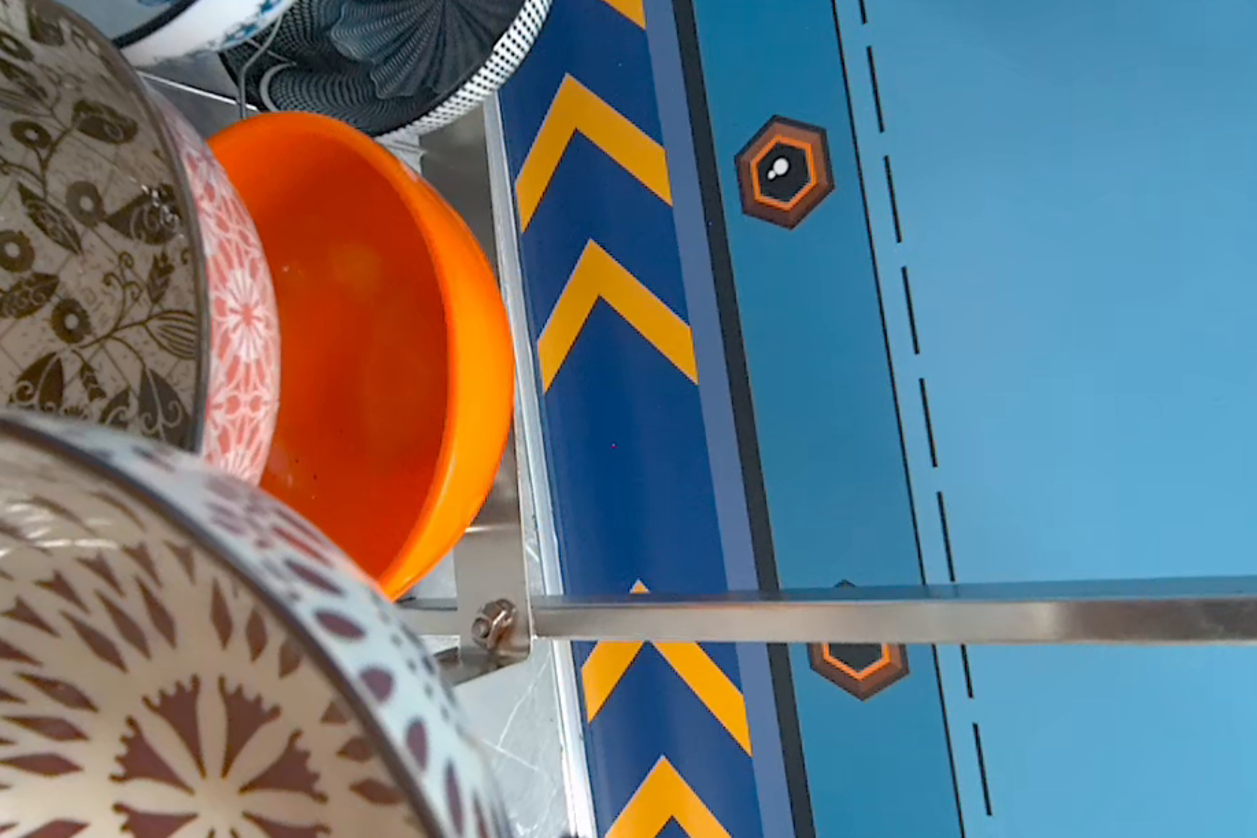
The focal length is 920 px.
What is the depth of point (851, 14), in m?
0.396
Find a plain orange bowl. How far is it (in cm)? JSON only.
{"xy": [303, 176], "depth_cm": 21.7}
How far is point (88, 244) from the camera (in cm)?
19.9
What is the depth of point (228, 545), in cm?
7.4
